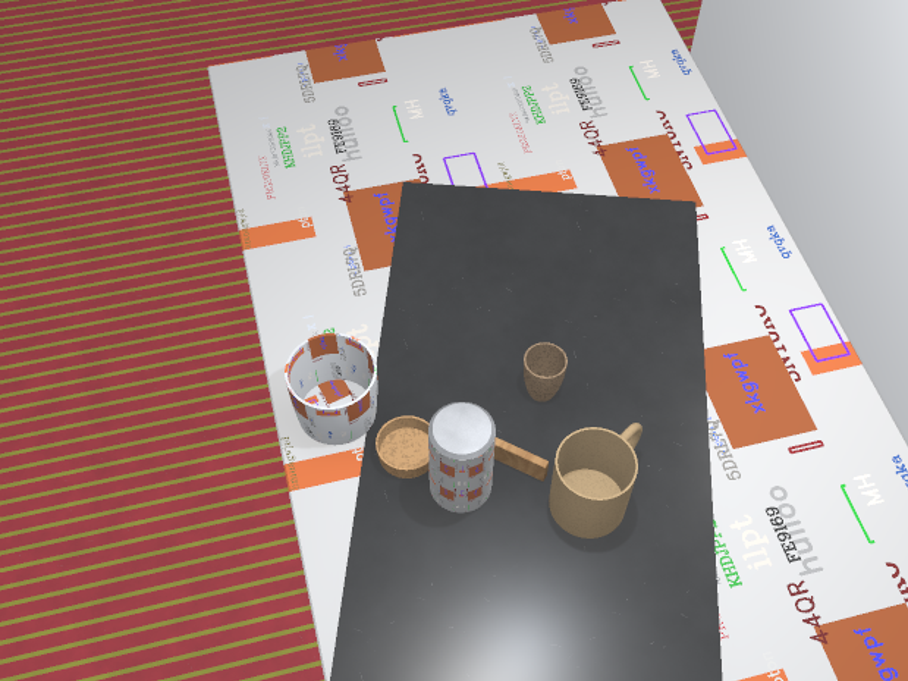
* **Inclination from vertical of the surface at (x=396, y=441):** 89°
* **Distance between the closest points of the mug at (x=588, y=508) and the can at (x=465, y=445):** 61 mm
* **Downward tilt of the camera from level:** 55°
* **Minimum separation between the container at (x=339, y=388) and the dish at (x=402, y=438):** 16 mm
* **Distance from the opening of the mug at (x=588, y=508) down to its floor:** 84 mm
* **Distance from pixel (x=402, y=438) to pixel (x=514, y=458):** 126 mm
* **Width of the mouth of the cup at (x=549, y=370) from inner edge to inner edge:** 43 mm
